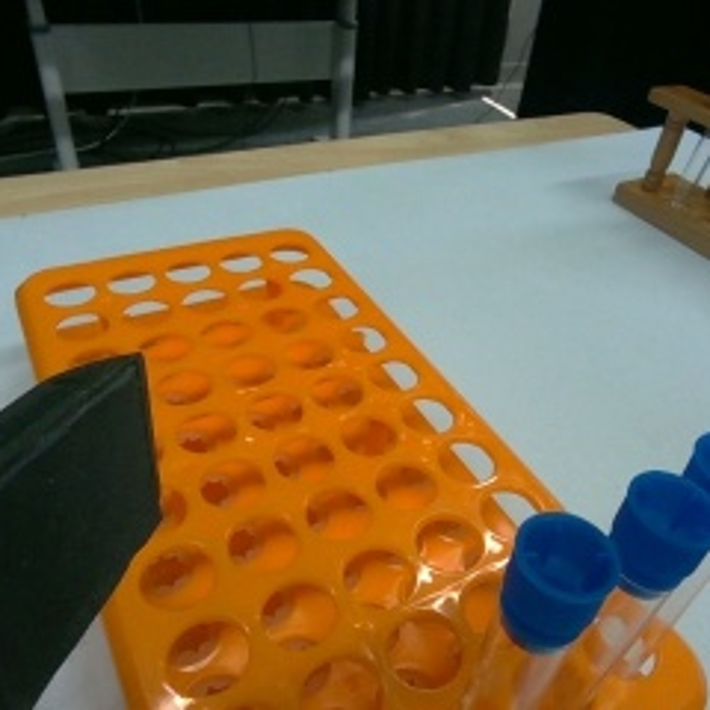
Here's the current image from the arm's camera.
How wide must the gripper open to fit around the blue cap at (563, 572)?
14 millimetres
